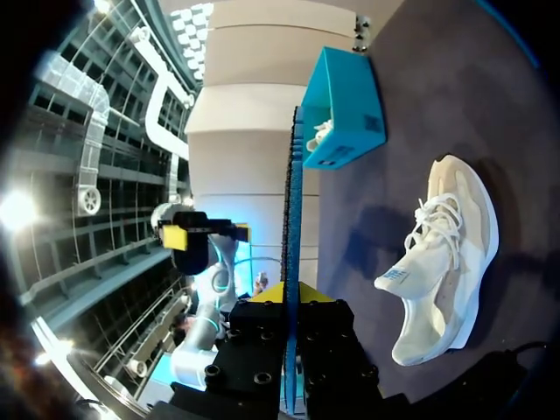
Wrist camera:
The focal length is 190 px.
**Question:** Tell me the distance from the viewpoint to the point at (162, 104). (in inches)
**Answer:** 163.1 in

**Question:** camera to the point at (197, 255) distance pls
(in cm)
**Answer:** 27.6 cm

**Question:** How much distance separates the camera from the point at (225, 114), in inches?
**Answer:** 60.7 in

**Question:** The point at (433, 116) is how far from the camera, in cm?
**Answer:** 21.8 cm

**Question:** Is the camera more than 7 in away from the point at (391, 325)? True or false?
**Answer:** true

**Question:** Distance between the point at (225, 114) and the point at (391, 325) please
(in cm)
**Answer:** 196.7 cm

